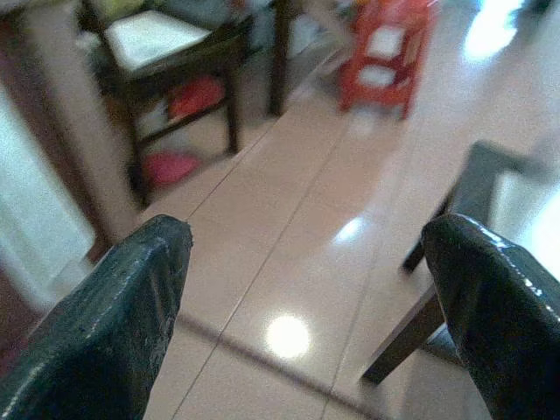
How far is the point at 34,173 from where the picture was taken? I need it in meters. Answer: 0.553 m
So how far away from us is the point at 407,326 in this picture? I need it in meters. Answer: 0.633 m
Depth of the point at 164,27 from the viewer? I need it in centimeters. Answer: 100.8 cm
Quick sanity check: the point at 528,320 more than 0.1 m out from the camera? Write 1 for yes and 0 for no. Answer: 0
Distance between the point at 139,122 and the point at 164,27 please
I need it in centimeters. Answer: 31.4 cm
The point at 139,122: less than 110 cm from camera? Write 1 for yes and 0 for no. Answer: 1
